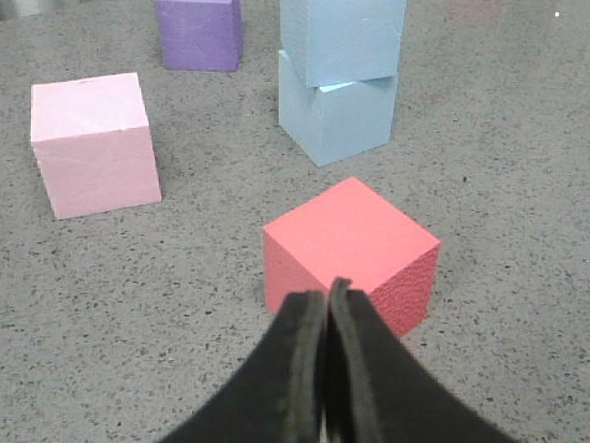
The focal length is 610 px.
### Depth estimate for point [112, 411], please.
approx. 290 mm

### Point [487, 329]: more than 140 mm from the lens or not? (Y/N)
Y

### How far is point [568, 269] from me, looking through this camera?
approx. 350 mm

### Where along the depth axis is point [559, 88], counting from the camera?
approx. 489 mm

